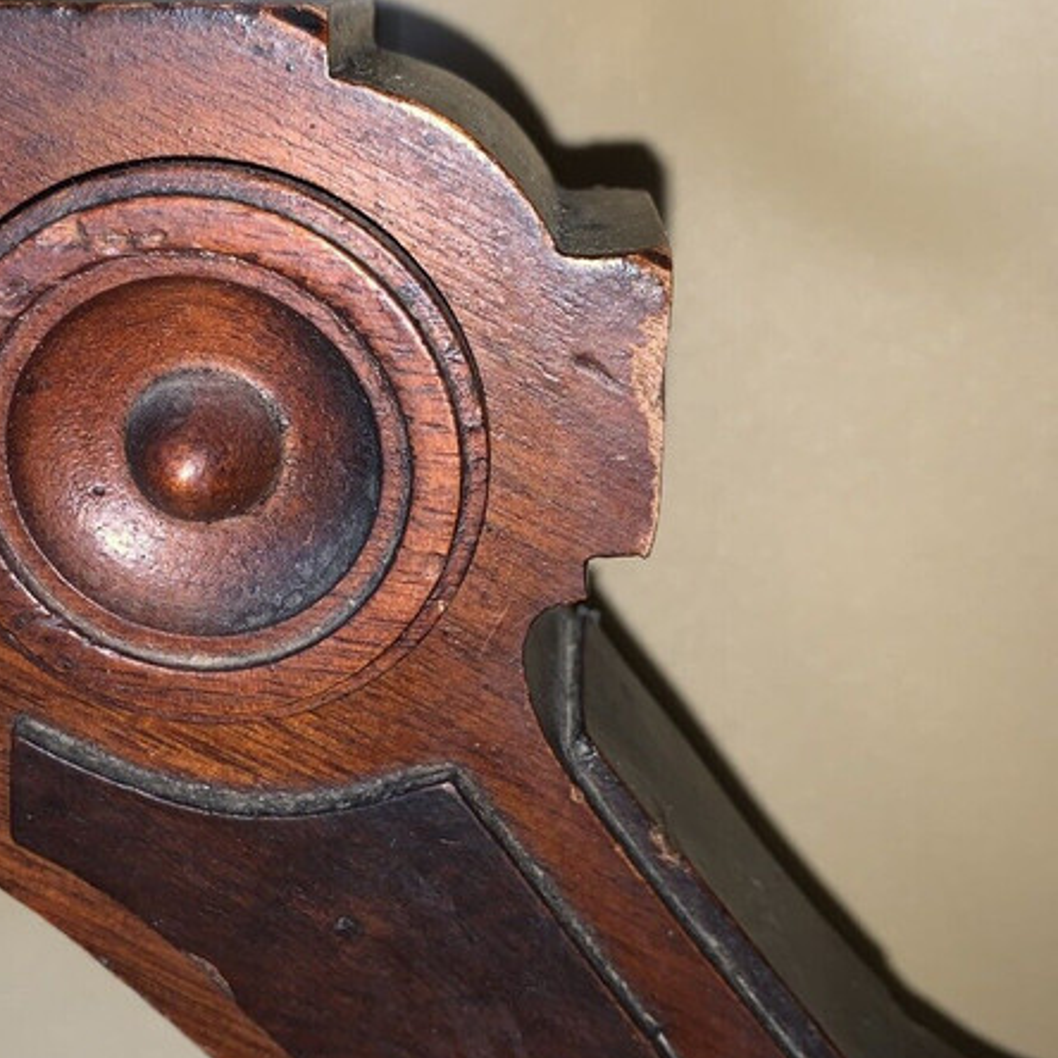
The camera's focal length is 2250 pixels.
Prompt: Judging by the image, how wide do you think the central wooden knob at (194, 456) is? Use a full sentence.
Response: To grasp the central wooden knob at (194, 456), the gripper must open about 0.041 m.

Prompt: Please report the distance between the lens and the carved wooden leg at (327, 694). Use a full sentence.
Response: The carved wooden leg at (327, 694) has a depth from the camera of 0.250 m.

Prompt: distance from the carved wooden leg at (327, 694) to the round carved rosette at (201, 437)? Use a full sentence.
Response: Measured in 3D, the distance from the carved wooden leg at (327, 694) to the round carved rosette at (201, 437) is 0.033 m.

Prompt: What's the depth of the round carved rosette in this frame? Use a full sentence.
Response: The round carved rosette lies at roughly 0.242 m from the camera.

